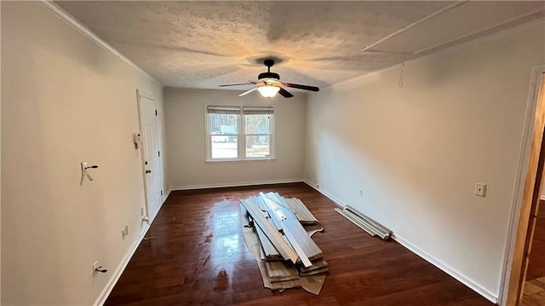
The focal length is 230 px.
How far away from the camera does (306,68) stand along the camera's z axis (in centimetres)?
328

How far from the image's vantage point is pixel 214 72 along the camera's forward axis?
3.46 metres

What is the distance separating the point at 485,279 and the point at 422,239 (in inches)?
26.8

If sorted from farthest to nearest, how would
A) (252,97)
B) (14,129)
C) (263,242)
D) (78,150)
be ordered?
(252,97), (263,242), (78,150), (14,129)

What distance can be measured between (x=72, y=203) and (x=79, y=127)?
0.58 m

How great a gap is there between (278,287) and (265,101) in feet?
14.2

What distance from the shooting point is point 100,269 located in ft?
6.86

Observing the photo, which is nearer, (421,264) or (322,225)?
(421,264)

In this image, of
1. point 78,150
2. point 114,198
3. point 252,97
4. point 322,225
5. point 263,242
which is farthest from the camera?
point 252,97

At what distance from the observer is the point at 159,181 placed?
4.41m

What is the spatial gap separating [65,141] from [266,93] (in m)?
1.99

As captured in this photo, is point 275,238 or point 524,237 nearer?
point 524,237

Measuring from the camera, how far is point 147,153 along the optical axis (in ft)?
12.0

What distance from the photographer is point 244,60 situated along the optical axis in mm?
2805

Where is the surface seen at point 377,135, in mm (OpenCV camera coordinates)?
(1603, -260, 3580)

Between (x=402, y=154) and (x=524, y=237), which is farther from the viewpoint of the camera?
(x=402, y=154)

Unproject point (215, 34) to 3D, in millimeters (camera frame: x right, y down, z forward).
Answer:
(-485, -1015, 2014)

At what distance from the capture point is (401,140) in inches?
123

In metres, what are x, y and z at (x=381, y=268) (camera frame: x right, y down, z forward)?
(1.23, 1.29, 2.64)

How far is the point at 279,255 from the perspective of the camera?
2.68 metres

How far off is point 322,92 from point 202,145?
3.01m

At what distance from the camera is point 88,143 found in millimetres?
1961

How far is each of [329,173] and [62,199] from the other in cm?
436
